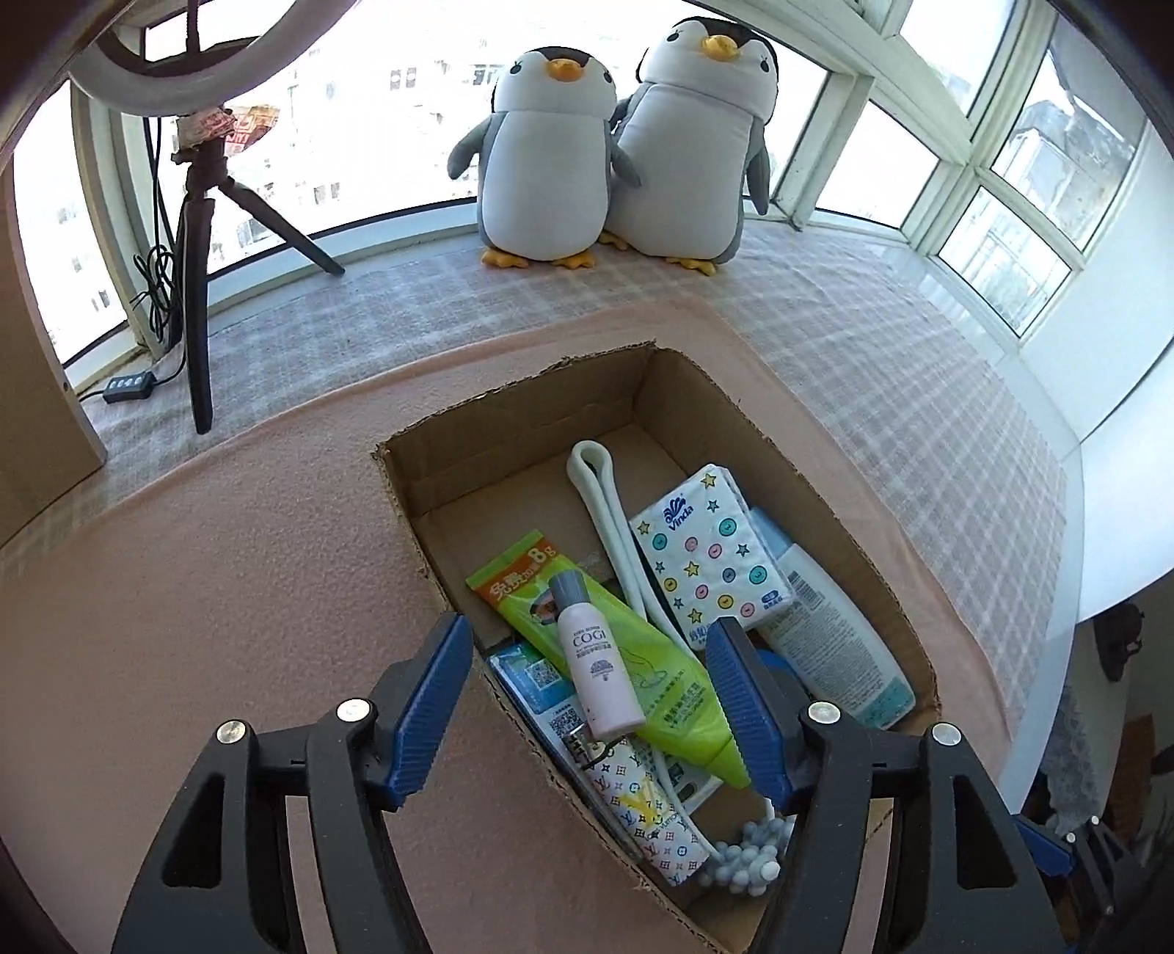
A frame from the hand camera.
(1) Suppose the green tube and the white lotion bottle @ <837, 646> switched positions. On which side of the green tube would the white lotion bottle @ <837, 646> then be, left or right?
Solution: left
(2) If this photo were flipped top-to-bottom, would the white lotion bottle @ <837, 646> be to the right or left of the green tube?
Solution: right
